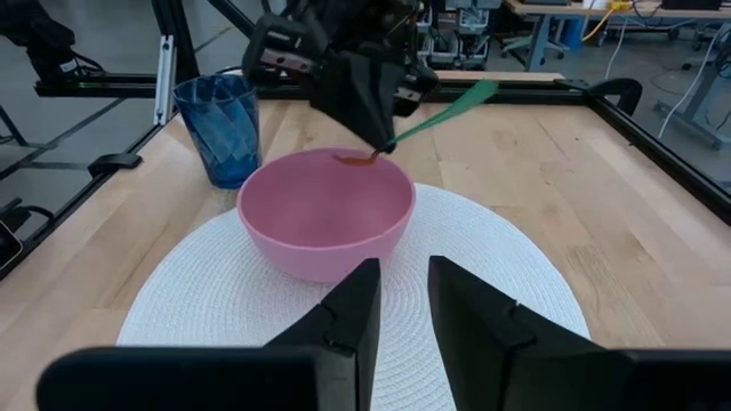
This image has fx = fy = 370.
Increasing the gripper's distance from the blue cup requires a lateral move to the right.
Best lateral move for the gripper to line up with the pink bowl at <326, 211>: left.
Vertical direction of the pink bowl at <326, 211> from the blue cup in the frame: down
